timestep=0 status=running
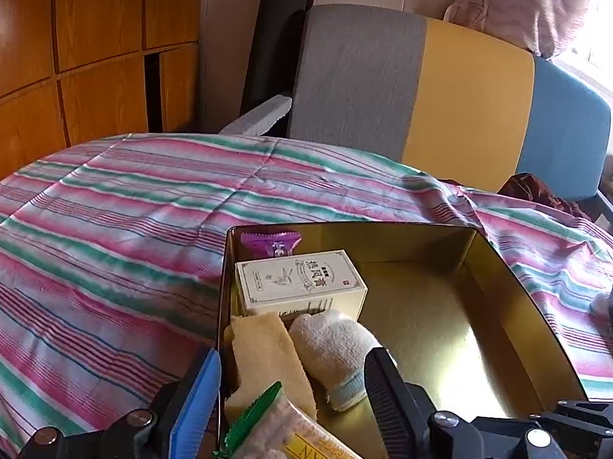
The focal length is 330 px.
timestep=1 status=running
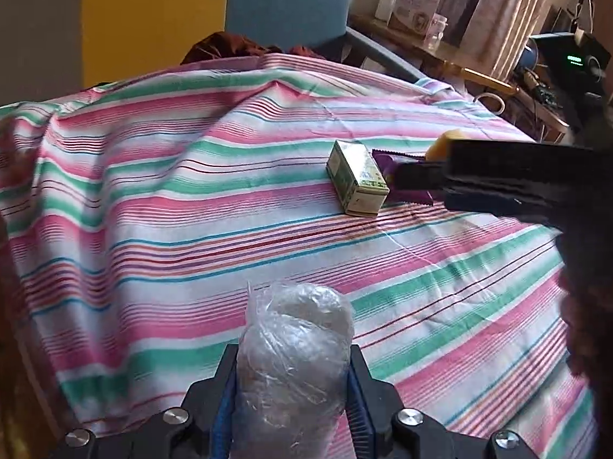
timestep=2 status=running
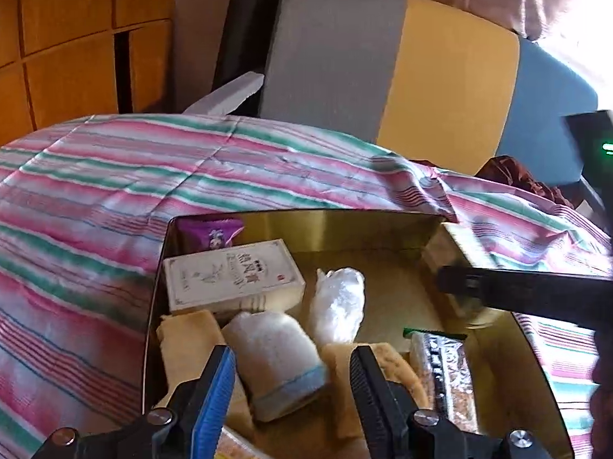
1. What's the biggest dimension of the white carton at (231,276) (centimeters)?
about 10.0 cm
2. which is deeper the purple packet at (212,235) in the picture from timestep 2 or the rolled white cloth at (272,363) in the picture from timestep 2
the purple packet
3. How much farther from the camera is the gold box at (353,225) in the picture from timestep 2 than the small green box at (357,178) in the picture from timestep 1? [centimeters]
5.4 cm
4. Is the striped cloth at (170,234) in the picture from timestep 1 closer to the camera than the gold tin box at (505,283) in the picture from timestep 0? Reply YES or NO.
YES
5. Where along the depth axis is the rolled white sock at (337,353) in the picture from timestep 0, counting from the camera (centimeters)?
about 22.6 cm
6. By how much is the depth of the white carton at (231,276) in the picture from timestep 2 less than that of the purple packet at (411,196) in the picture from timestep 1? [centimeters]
6.4 cm
